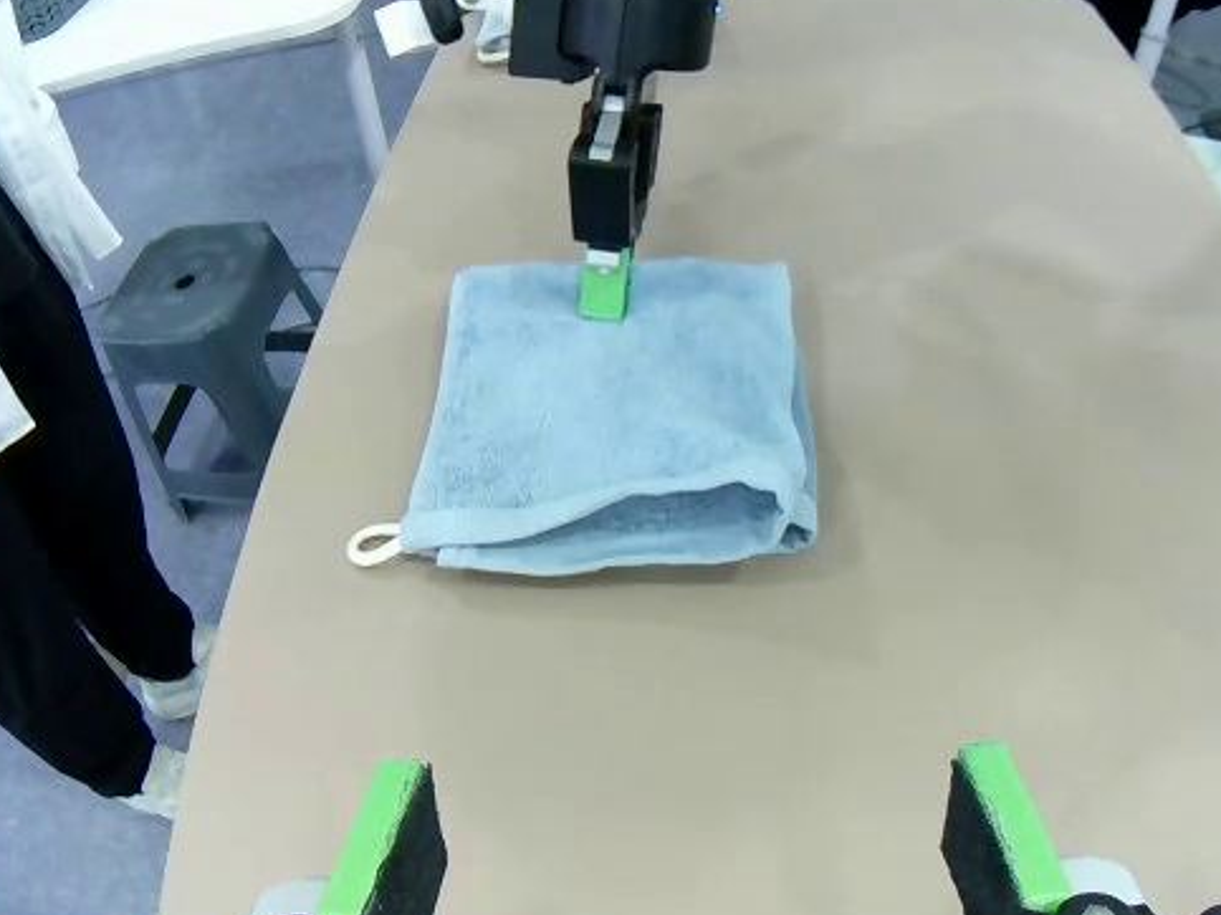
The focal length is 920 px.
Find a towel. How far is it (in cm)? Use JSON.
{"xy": [623, 420], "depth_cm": 43.2}
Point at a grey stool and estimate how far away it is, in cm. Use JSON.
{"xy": [200, 319], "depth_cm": 116.0}
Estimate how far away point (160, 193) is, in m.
2.052
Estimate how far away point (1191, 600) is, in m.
0.385
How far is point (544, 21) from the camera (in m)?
0.358
